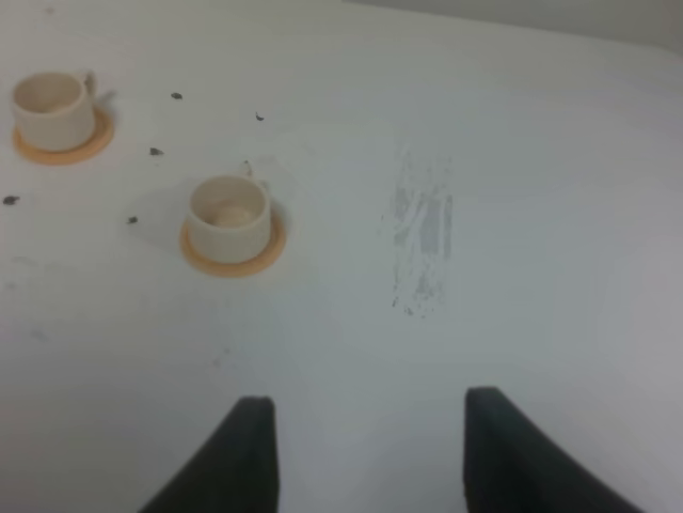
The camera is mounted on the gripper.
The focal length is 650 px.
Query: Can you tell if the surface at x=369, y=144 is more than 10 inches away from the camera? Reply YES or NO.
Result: YES
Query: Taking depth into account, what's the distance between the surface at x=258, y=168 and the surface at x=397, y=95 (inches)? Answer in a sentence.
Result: A straight line from the surface at x=258, y=168 to the surface at x=397, y=95 would be 6.3 inches long.
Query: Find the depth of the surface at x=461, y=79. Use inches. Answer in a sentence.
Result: Looking through the camera, the surface at x=461, y=79 is about 24.6 inches away.
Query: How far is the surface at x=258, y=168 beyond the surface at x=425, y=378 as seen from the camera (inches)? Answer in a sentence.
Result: Depth-wise, the surface at x=258, y=168 exceeds the surface at x=425, y=378 by 4.4 inches.
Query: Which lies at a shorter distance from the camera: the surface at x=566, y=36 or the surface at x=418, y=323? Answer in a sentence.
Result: Between the surface at x=418, y=323 and the surface at x=566, y=36, the nearer to the camera turns out to be the surface at x=418, y=323.
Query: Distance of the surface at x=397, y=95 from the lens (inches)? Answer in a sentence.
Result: In camera coordinates, the surface at x=397, y=95 has a depth of 23.6 inches.
